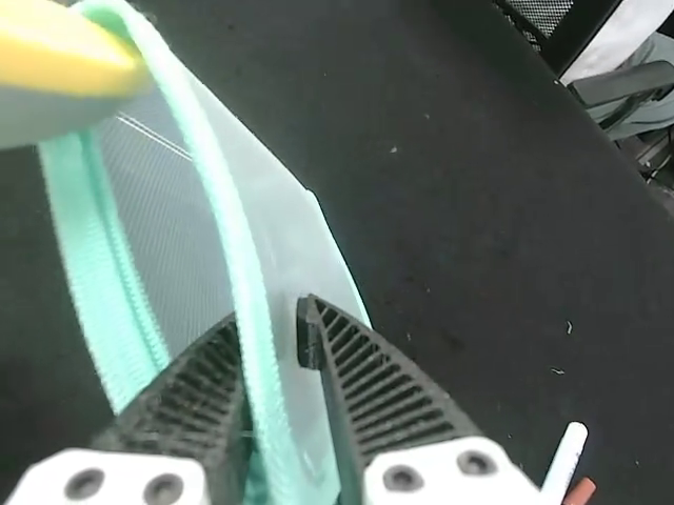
The distance between the lens and pixel [498, 262] is 34.8 centimetres.
Going straight from pixel [557, 160] to pixel [355, 405] covers 37.3 centimetres.
Seen from the camera, pixel [209, 433] lies at a depth of 8.4 centimetres.
In camera coordinates, pixel [355, 405] has a depth of 9.1 centimetres.
From the viewpoint of this photo, pixel [557, 160] is 40.0 centimetres away.
Checking pixel [550, 137] against pixel [442, 456], the one with less depth is pixel [442, 456].
